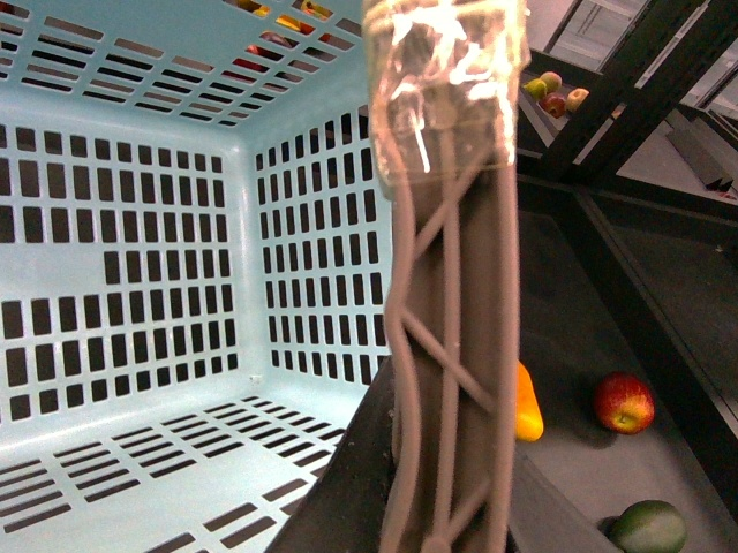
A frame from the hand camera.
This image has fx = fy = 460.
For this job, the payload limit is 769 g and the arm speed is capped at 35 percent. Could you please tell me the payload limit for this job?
769 g

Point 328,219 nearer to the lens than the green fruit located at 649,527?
Yep.

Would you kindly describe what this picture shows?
A brownish gripper finger with clear tape at its top is in front of a pale blue slotted basket, with a red apple, a dark green fruit and a partly hidden orange item on a dark surface to the right.

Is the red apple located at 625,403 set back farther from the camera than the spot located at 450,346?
Yep.

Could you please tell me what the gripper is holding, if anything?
Nothing that can be seen

